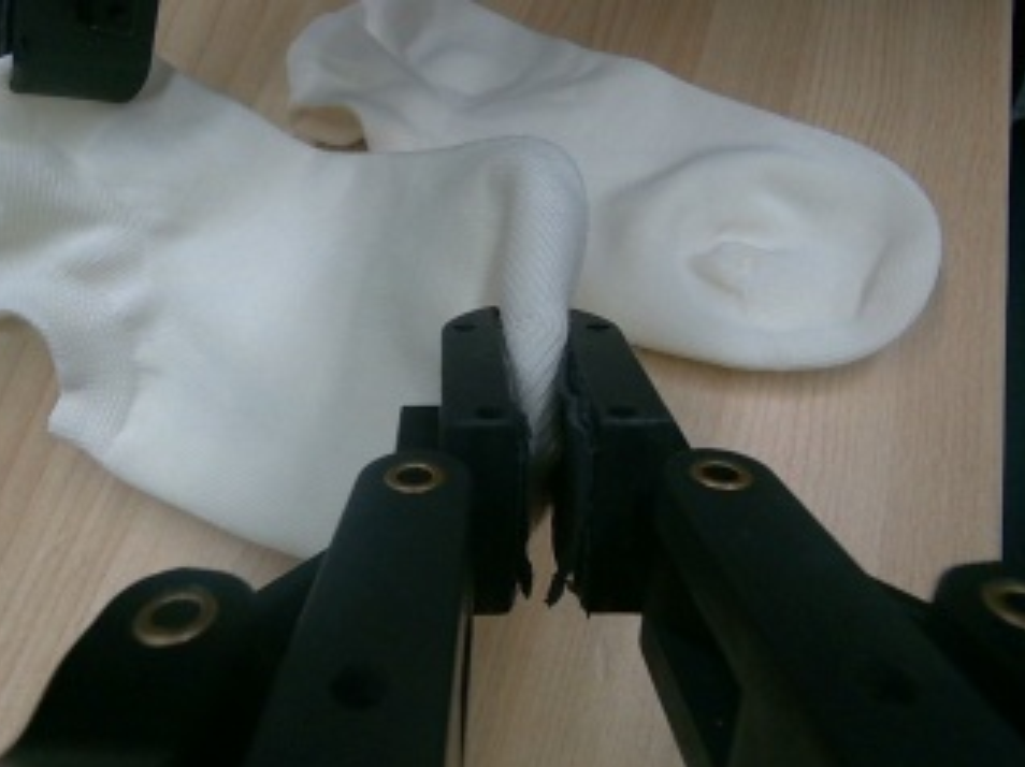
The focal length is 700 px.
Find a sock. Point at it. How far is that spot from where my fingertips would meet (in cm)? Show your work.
Where the fingertips would meet: at (537, 433), depth ≈ 11.4 cm
Sock: at (765, 249), depth ≈ 17.1 cm
Ahead = object depth - fingertip depth = 17.1 - 11.4 = 5.7 cm
Right of the fingertips ≈ 6.1 cm
Down from the fingertips ≈ -4.1 cm
Total distance = sqrt(ahead^2 + right^2 + down^2) = sqrt(5.7^2 + 6.1^2 + (-4.1)^2) = 9.3 cm
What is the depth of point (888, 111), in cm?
18.8
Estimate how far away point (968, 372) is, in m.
0.15
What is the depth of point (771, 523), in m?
0.07
